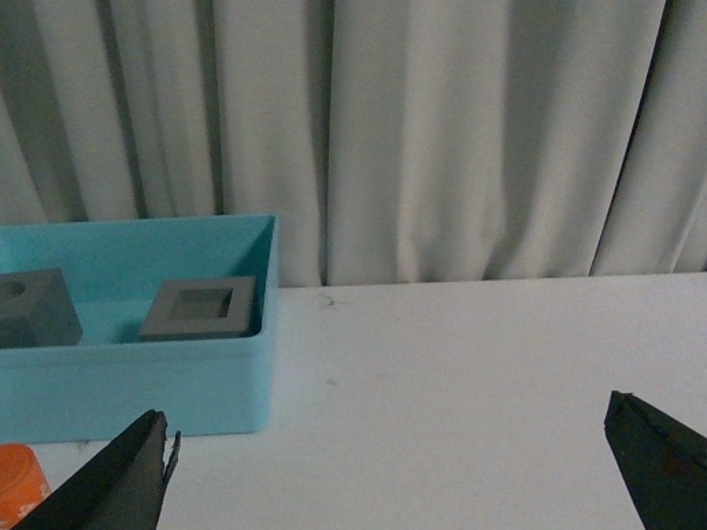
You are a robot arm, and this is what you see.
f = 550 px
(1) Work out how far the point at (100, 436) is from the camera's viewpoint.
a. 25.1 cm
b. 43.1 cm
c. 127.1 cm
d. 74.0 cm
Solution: b
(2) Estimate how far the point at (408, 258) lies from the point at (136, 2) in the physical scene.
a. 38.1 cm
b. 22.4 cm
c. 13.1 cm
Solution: a
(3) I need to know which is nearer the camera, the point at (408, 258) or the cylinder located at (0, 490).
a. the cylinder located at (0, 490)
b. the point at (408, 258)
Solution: a
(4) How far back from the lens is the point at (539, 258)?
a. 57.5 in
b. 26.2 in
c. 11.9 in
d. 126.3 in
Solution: b
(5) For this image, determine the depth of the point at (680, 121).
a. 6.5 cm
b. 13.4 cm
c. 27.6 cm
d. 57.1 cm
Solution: d
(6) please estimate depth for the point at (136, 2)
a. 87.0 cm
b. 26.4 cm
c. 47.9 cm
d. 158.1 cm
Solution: c
